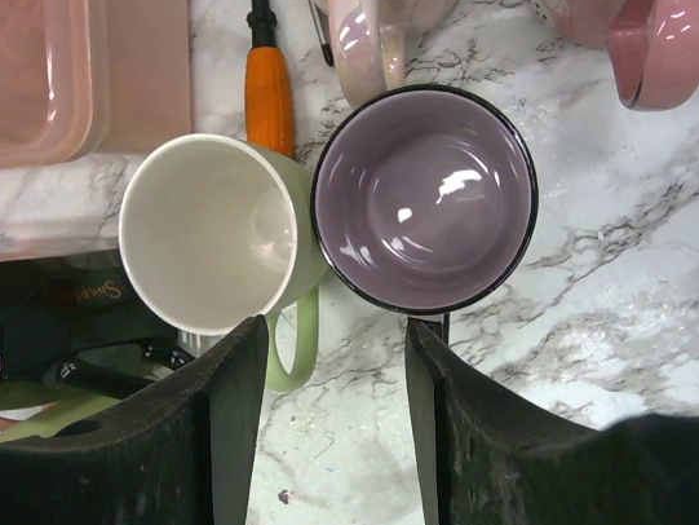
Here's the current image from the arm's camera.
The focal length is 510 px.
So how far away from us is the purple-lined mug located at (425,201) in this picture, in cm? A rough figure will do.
28 centimetres

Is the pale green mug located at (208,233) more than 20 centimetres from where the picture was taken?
yes

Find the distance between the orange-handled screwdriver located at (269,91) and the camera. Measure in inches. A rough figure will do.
11 inches

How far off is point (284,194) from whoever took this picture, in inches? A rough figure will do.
8 inches

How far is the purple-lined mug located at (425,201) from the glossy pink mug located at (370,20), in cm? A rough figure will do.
11 centimetres

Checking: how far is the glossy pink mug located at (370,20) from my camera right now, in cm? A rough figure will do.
18 centimetres

